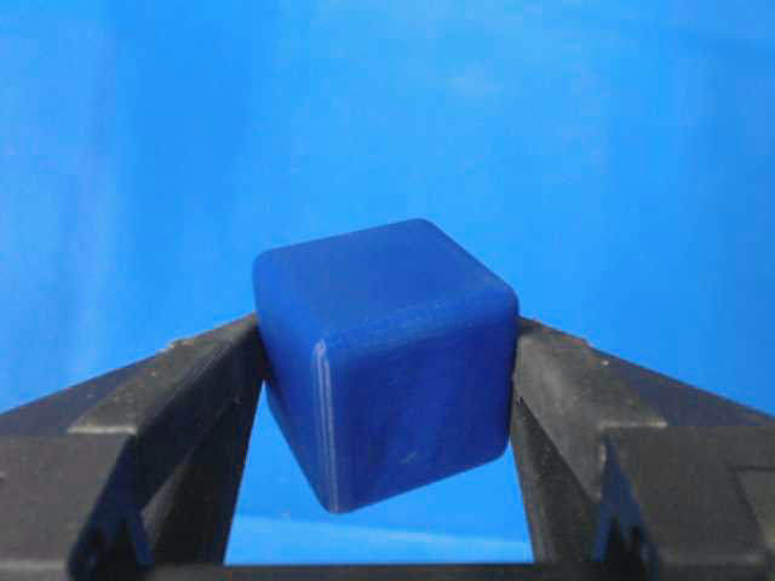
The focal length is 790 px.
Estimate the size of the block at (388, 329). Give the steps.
True size ≈ 5.3 cm
Endpoints: (366, 229), (422, 485)
Apparent size = √((422 - 366)² + (485 - 229)²) = 262 px
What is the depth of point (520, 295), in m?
0.378
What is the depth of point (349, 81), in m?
0.399
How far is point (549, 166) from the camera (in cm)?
40.2
